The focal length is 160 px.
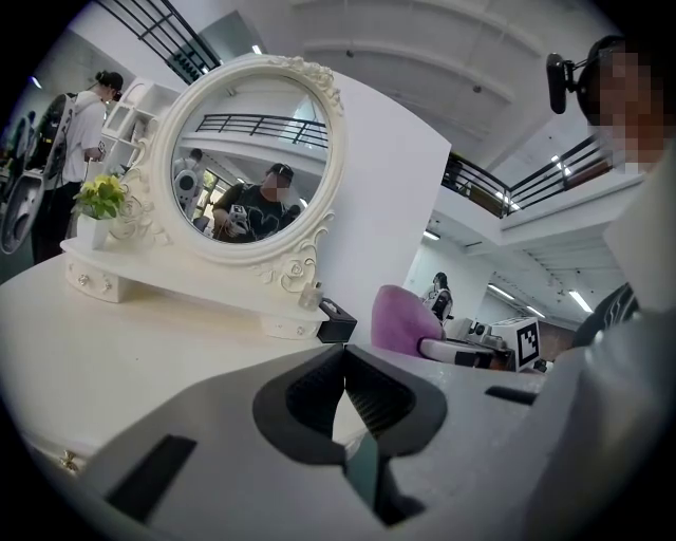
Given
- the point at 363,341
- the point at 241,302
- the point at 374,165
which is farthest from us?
the point at 363,341

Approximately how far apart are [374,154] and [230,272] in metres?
0.74

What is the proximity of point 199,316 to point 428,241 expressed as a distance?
3.89 meters

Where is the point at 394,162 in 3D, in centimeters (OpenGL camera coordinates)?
(26.4, 51.1, -66.6)

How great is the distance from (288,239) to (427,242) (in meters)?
3.60

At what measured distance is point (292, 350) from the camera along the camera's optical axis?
0.40 metres

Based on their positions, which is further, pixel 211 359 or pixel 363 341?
pixel 363 341

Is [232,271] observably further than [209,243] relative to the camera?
Yes

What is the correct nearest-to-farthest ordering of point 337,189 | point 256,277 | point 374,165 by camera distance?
point 256,277, point 337,189, point 374,165

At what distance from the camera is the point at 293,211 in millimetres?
496

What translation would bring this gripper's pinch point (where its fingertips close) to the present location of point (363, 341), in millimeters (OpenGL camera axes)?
(113, -319, -642)

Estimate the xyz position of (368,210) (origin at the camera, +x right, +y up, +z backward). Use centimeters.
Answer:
(12.1, 24.5, -65.5)

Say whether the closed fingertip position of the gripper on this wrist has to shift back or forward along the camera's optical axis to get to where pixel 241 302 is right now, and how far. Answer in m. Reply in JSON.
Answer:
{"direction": "forward", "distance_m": 0.234}

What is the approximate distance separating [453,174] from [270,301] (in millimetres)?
3471

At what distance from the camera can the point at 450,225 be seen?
8.308 feet

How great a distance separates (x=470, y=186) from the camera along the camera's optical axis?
2.31 meters

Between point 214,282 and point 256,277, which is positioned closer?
point 214,282

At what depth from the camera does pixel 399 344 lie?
200mm

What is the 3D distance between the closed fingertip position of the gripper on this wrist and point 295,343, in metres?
0.39

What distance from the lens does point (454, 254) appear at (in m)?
3.25

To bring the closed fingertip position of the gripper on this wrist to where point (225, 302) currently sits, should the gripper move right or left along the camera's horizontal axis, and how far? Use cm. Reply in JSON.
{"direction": "left", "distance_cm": 26.9}

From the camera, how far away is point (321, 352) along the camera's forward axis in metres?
0.09

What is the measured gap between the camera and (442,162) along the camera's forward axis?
2.502ft

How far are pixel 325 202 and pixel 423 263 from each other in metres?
3.38

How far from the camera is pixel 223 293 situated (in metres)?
0.34

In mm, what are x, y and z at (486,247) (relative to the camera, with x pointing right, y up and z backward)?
(2989, 408, -2562)

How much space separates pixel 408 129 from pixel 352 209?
2.008ft
